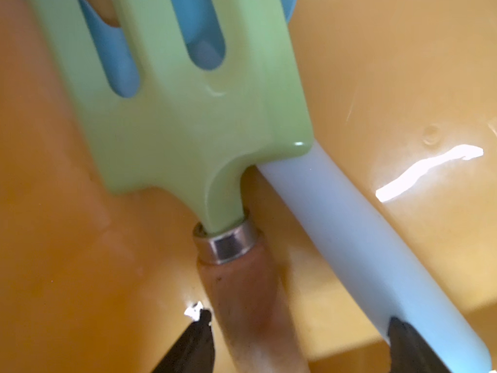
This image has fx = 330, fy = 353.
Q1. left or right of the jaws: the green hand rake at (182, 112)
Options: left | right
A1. left

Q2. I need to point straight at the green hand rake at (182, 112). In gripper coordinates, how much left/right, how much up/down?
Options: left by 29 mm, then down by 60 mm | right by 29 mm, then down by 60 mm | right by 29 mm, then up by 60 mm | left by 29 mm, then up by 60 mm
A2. left by 29 mm, then up by 60 mm

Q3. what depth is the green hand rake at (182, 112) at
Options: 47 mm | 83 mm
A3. 83 mm

